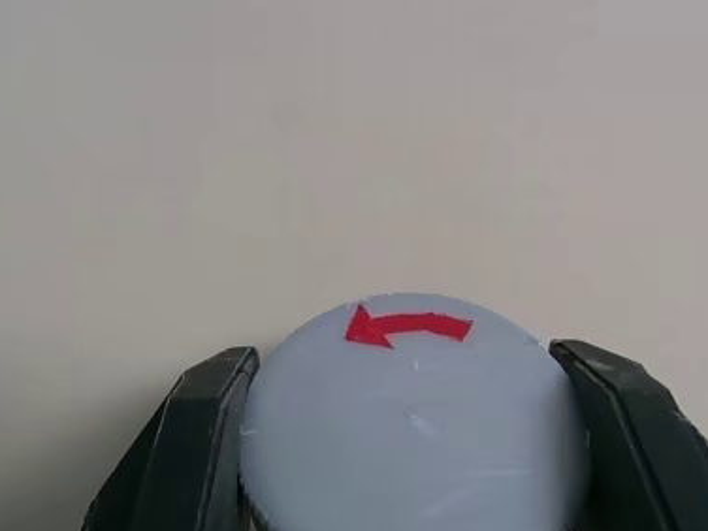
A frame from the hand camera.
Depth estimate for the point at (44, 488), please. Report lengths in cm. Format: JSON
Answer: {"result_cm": 12.7}
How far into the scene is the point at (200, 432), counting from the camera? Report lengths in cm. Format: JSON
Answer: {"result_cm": 9.4}
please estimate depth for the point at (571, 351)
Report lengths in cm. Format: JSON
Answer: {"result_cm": 11.3}
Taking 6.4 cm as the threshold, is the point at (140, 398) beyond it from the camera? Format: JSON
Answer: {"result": true}
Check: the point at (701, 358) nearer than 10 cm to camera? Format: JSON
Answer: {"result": false}
